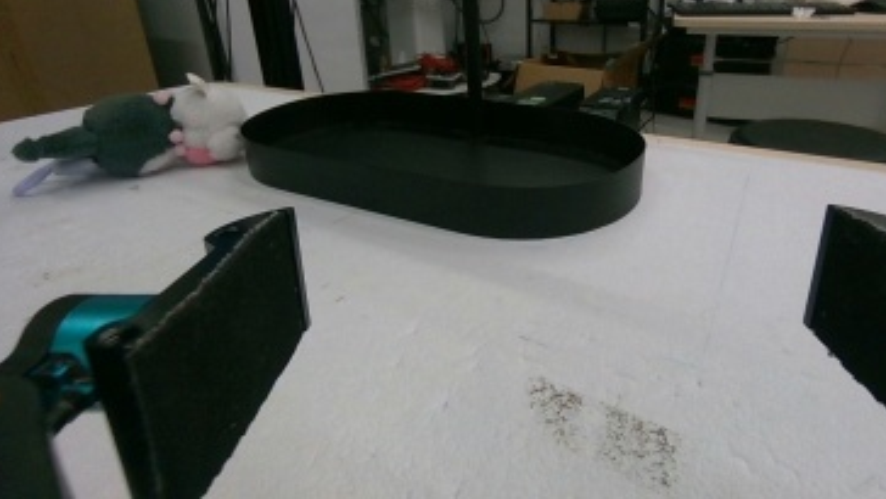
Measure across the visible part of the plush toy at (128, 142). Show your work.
True span ≈ 5.6 cm
Edges: (120, 95), (134, 177)
Apparent span = √((134 - 120)² + (177 - 95)²) = 83 px
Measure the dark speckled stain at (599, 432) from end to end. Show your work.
True span ≈ 4.8 cm
Edges: (531, 402), (676, 466)
Apparent span = √((676 - 531)² + (466 - 402)²) = 158 px
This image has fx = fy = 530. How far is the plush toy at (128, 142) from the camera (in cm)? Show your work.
Depth = focal length · true span / apparent span = 530 · 5.6 / 83 = 35.8 cm
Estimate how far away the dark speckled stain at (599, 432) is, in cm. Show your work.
Depth = focal length · true span / apparent span = 530 · 4.8 / 158 = 16.1 cm
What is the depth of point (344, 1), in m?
2.46
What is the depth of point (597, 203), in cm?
28.1
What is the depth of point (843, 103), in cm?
163.9
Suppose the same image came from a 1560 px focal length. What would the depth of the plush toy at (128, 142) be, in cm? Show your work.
Depth = focal length · true span / apparent span = 1560 · 5.6 / 83 = 105.3 cm
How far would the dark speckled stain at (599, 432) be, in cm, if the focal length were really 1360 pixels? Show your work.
Depth = focal length · true span / apparent span = 1360 · 4.8 / 158 = 41.3 cm
